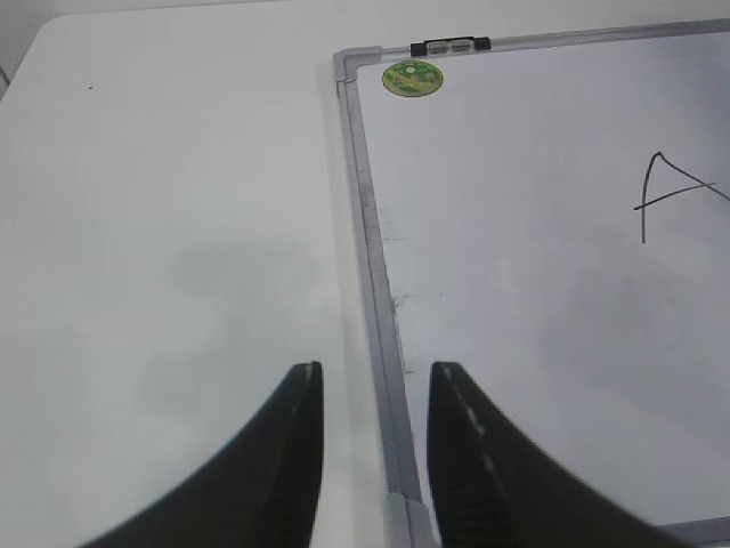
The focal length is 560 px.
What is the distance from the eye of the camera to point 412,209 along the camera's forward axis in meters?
0.403

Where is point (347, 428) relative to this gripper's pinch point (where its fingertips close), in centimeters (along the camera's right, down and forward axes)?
(-1.2, 6.2, 18.5)

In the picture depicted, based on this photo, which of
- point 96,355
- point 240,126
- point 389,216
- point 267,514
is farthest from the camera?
point 240,126

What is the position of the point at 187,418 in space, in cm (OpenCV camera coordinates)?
(-9.8, 9.0, 31.3)

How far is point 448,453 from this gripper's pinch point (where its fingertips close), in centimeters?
2.6

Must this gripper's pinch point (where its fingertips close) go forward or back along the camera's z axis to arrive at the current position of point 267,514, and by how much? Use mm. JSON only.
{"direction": "back", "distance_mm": 53}

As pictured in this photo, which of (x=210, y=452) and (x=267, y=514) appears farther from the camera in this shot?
(x=210, y=452)

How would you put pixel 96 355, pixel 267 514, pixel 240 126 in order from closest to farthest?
pixel 267 514 → pixel 96 355 → pixel 240 126

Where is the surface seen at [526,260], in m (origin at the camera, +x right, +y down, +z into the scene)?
(0.106, 0.004, 0.370)

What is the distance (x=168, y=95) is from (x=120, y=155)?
0.082 meters

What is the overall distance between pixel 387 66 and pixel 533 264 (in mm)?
245

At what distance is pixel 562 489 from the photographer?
7.3cm

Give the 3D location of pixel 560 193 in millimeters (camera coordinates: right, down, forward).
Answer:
(141, -45, 407)

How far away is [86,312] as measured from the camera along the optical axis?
1.178 ft

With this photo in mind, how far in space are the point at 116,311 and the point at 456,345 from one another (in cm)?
21.4

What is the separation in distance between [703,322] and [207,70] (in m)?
0.446

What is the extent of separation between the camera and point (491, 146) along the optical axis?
441 mm

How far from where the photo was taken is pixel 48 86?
0.514m

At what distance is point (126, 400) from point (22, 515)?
71mm

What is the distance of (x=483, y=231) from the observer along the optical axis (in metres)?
0.388

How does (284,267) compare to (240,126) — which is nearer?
(284,267)

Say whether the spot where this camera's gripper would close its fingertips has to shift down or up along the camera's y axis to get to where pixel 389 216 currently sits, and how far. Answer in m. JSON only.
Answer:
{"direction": "up", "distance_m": 0.060}

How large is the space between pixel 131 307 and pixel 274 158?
15.8 centimetres

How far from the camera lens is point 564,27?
541 mm

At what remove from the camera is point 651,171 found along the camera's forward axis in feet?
1.368

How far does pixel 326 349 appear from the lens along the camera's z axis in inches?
13.21
